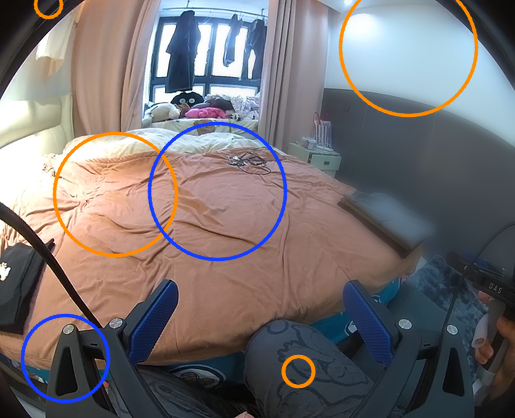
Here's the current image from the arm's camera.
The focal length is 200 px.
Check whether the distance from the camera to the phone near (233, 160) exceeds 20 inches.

yes

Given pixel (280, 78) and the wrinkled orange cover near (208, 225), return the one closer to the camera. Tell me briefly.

the wrinkled orange cover near (208, 225)

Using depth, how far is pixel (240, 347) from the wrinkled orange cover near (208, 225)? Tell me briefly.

About 12.9 inches apart.

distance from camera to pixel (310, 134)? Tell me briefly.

Depth: 75.7 inches.

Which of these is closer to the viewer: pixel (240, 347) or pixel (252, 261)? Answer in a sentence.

Pixel (240, 347) is nearer the lens.

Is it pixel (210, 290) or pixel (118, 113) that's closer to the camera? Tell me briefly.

Pixel (210, 290), by the look of it.

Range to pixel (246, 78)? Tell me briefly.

About 75.3 inches from the camera.

